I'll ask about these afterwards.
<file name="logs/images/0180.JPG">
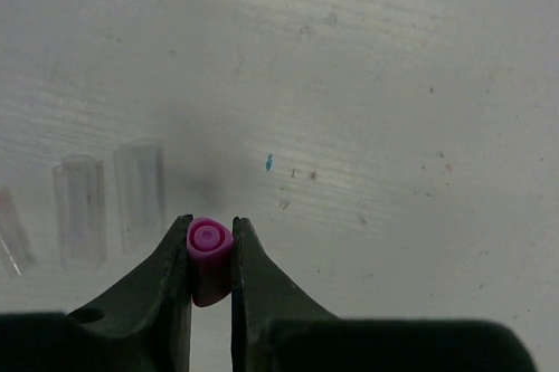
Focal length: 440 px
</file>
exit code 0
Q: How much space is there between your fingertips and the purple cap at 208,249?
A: 0.031m
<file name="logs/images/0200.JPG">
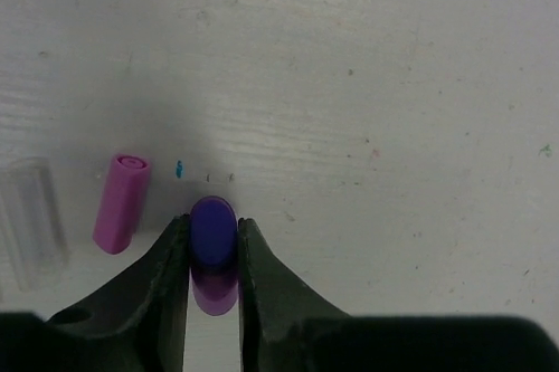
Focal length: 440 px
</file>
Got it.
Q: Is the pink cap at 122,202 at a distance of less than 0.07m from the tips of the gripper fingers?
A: yes
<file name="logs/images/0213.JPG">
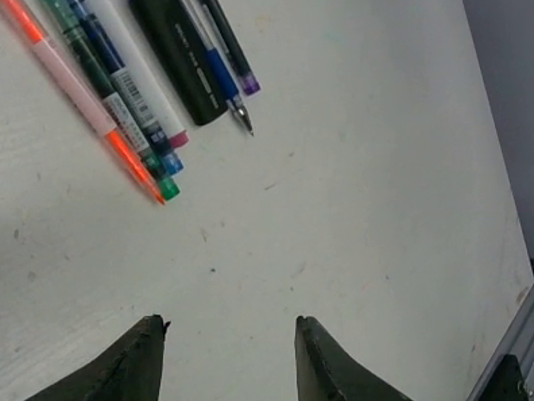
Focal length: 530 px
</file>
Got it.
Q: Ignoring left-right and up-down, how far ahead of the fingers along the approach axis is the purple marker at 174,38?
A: 0.178m
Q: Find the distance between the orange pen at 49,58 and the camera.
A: 0.230m
